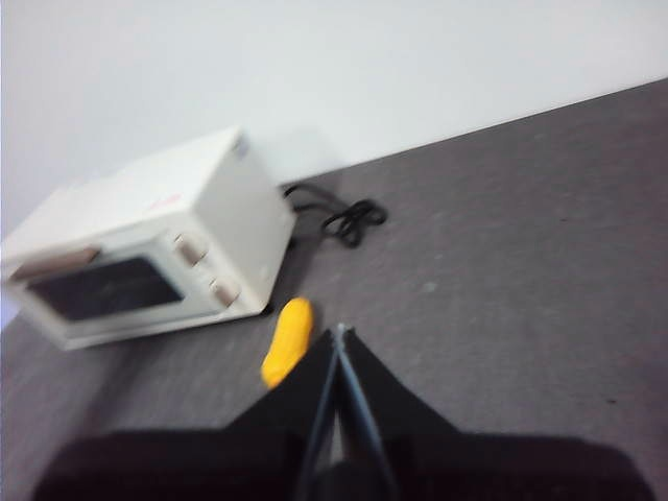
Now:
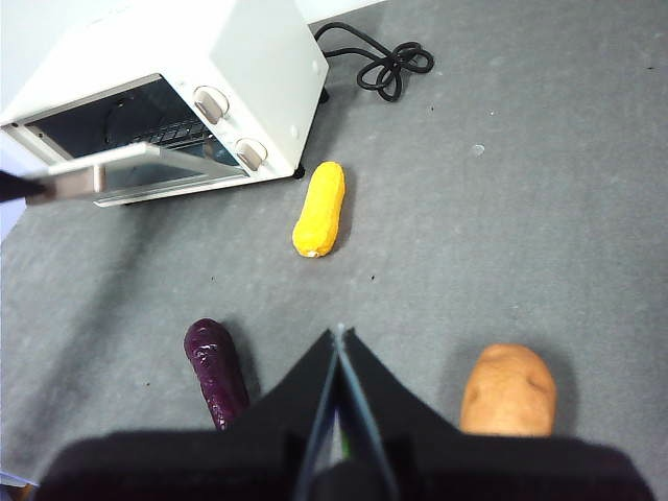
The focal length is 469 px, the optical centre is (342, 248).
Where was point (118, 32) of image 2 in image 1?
[108, 188]
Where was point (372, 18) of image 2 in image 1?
[332, 181]
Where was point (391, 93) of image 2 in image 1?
[351, 240]
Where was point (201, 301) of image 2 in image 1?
hidden
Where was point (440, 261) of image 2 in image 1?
hidden
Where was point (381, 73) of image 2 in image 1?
[342, 224]
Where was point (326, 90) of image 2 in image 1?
[293, 238]
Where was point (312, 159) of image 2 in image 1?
[281, 297]
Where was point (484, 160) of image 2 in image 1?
[436, 296]
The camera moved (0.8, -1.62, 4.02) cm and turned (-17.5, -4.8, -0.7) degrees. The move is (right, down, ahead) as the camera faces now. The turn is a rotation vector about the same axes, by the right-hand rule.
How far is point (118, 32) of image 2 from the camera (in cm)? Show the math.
Match in image 1: (108, 188)
Lens distortion: small
Corrected for the turn = (108, 188) rotated by (17.5, 4.8, 0.7) degrees = (139, 34)
Disparity in x = 139 − 118 = 21 px
Pixels from centre = 139 − 342 = -203 px
Depth = (focal length × move right − pixels from centre × move ahead) ÷ disparity = (469 × 0.8 − (-203) × 4.02) ÷ 21 = (375.2 − (-816.06)) ÷ 21 = 1191.26 ÷ 21 = 56.7 cm
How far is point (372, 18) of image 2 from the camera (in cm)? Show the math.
Match in image 1: (332, 181)
Lens distortion: small
Corrected for the turn = (332, 181) rotated by (17.5, 4.8, 0.7) degrees = (374, 23)
Disparity in y = 23 − 18 = 5 px, too small to triangulate
Depth by eye ≈ 74.6 cm
